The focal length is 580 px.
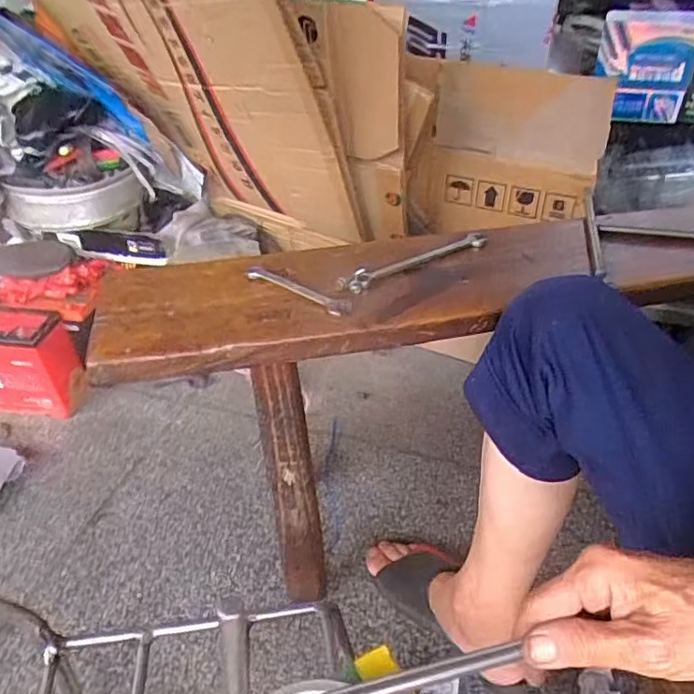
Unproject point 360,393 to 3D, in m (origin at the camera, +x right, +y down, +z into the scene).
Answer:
(0.024, 0.082, 1.034)

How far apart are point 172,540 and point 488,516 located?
1.512 ft

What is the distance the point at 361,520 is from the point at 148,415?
416mm

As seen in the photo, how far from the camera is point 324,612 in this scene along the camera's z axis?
0.496 meters

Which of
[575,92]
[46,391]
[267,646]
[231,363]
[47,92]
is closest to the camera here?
[231,363]

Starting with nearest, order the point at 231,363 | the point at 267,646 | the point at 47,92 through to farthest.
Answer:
1. the point at 231,363
2. the point at 267,646
3. the point at 47,92

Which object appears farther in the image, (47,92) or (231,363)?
(47,92)

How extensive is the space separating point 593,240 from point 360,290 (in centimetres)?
26.0

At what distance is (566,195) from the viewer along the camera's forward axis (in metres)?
0.881

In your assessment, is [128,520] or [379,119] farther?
[379,119]

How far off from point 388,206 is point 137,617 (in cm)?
66.1

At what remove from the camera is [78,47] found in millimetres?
934

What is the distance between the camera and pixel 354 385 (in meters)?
1.041

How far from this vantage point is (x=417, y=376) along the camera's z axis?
3.470 feet

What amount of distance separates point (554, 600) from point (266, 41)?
67.9cm

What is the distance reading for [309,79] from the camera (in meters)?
0.733

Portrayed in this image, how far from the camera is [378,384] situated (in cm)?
104.4

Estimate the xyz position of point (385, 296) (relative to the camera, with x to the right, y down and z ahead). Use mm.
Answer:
(36, -47, 537)

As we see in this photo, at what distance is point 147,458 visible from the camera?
926mm

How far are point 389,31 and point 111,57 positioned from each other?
18.01 inches

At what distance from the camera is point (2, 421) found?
100.4cm

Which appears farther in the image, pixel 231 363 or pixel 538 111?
pixel 538 111

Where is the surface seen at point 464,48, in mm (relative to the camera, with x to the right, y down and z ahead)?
(179, -455, 888)
